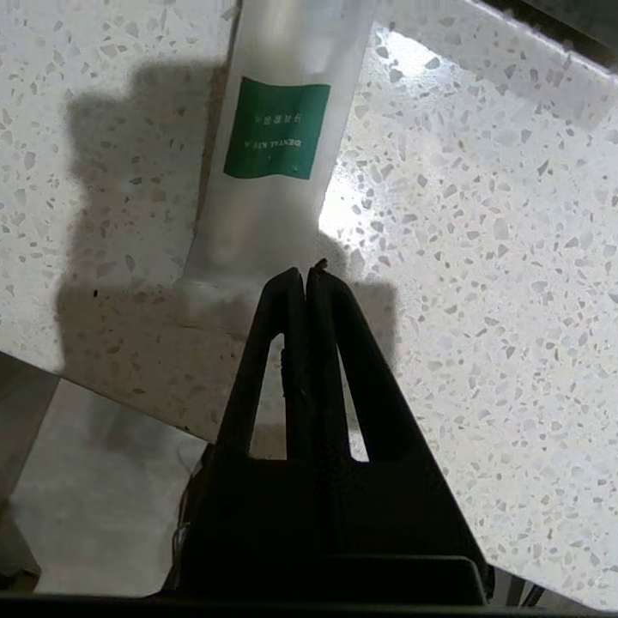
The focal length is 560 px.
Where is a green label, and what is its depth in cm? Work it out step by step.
Pixel: (278, 129)
Edge pixels: (266, 176), (285, 86)
Size in the image = sqrt((285 - 266)**2 + (176 - 86)**2) = 92 px
Real size ~ 2.5 cm
Distance from the camera = focal length * real size / size in the image = 560 * 2.5 / 92 = 15.2 cm
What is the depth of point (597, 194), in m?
0.19
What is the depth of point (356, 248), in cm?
19.1
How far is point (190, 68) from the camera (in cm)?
17.9
